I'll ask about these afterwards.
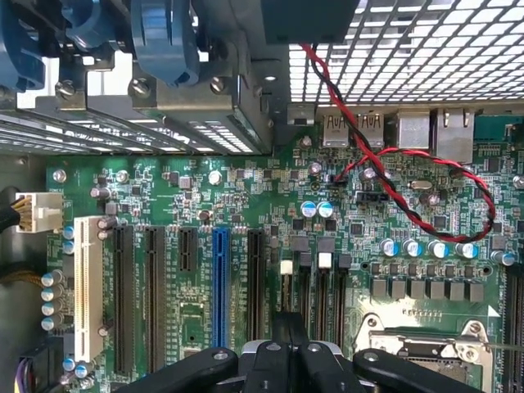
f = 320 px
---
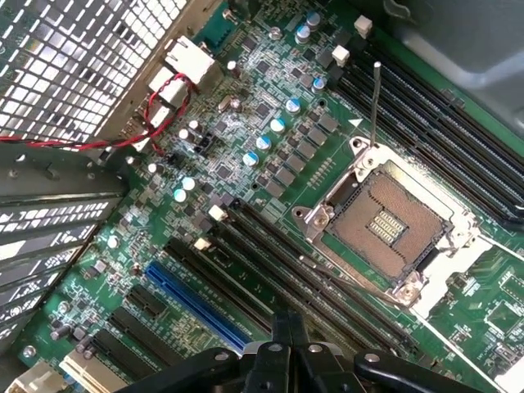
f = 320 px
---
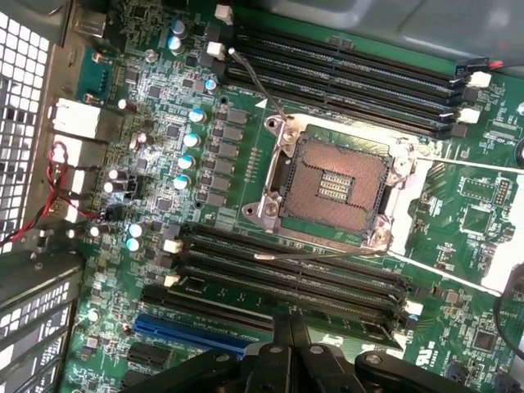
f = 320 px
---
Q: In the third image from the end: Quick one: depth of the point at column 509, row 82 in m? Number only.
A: 0.118
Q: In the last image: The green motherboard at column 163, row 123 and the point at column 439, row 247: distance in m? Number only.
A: 0.192
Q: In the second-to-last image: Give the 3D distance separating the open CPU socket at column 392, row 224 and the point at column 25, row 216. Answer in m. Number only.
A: 0.195
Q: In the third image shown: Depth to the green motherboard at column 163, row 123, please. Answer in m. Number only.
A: 0.202
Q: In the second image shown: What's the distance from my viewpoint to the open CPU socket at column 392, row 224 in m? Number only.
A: 0.201
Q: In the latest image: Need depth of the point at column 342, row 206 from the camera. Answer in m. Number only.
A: 0.201
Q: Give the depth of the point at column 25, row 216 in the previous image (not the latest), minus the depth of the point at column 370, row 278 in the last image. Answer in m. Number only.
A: -0.066
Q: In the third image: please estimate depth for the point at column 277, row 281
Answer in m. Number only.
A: 0.204
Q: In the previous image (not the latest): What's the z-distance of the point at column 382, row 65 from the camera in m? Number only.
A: 0.195
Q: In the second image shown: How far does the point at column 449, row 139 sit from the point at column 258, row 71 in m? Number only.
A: 0.125
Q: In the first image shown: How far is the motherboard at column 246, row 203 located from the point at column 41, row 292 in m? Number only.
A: 0.146
